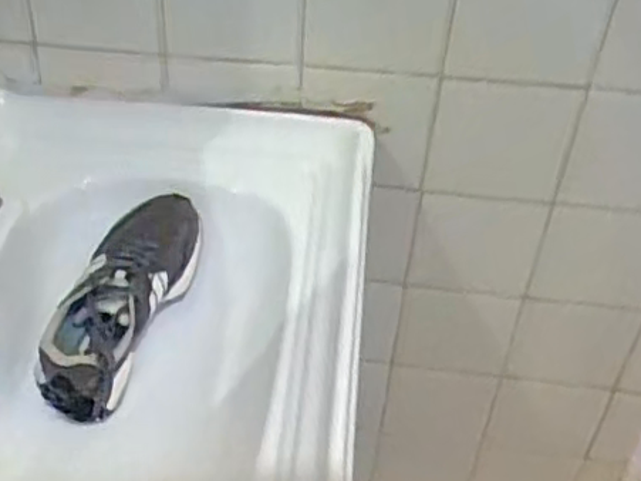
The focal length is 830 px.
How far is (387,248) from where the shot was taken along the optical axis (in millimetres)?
1077

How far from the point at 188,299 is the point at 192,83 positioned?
10.11 inches

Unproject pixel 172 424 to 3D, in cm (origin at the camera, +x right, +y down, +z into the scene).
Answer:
(-14.6, 18.2, 80.8)

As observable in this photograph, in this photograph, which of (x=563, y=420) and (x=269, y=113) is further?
(x=563, y=420)

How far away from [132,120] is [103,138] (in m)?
0.053

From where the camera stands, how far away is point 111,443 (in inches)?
30.66

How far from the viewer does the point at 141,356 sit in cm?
87.5

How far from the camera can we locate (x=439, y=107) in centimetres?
96.2

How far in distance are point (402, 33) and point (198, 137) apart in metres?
0.290

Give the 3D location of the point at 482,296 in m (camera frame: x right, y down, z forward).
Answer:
(0.213, 0.074, 1.126)

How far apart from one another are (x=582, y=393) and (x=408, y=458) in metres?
0.295

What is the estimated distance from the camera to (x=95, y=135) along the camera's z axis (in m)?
1.031

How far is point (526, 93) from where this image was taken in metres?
0.977

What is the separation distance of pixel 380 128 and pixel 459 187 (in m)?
0.136

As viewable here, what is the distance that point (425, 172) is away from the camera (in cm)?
102.2

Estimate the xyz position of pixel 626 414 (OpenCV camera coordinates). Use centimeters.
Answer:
(44.5, 25.5, 126.6)

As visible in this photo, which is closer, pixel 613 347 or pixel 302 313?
pixel 302 313

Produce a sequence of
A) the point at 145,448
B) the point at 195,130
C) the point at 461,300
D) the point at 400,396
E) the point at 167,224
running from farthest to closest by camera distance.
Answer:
the point at 400,396
the point at 461,300
the point at 195,130
the point at 167,224
the point at 145,448

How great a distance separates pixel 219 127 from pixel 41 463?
45.3 cm

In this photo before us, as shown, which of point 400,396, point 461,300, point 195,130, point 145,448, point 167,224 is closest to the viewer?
point 145,448

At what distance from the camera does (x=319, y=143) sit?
96.9 centimetres

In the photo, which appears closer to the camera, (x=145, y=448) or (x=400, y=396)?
(x=145, y=448)

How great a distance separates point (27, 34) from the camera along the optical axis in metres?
0.970
